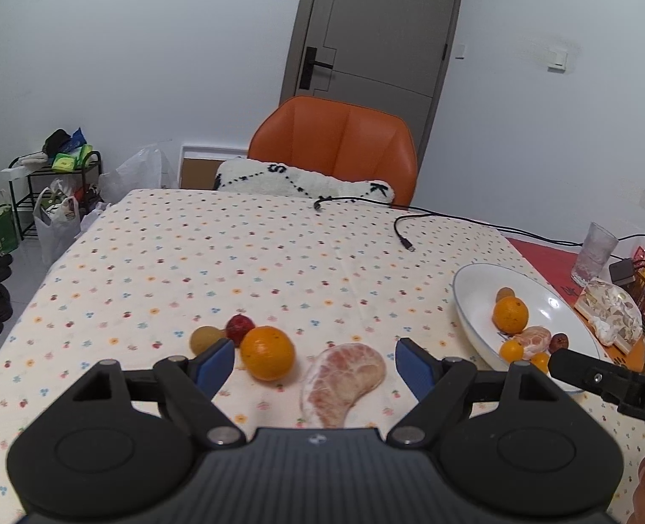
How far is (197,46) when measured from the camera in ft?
3.994

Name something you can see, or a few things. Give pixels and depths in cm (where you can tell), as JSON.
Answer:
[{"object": "orange chair", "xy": [337, 149], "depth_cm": 88.1}, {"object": "peeled pomelo segment", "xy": [341, 384], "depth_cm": 20.5}, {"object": "red fruit", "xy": [239, 327], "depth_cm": 22.7}, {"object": "yellow-green fruit", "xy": [205, 339]}, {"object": "white cushion", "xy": [303, 183], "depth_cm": 79.4}]

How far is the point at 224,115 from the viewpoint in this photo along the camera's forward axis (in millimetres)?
1459

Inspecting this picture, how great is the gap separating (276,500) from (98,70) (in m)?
1.922

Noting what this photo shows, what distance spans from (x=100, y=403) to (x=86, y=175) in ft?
5.834

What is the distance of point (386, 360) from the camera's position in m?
0.250

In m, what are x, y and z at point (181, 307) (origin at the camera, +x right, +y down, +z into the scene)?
(-0.123, 0.039, 0.255)

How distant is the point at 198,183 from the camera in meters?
1.518

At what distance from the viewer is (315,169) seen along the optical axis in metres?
0.891

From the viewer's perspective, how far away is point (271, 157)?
83.8 cm

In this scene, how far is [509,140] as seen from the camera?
107.8 centimetres

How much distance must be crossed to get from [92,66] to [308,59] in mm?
1186

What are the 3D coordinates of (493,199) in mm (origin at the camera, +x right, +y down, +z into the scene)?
(733, -269, 1195)

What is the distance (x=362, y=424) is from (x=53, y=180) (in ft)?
6.148

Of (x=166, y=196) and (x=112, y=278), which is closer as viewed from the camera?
(x=112, y=278)

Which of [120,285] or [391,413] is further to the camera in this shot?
[120,285]

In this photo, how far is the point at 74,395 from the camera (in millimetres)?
62

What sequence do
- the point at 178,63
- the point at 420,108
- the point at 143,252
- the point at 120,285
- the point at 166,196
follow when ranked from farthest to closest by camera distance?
the point at 420,108
the point at 178,63
the point at 166,196
the point at 143,252
the point at 120,285
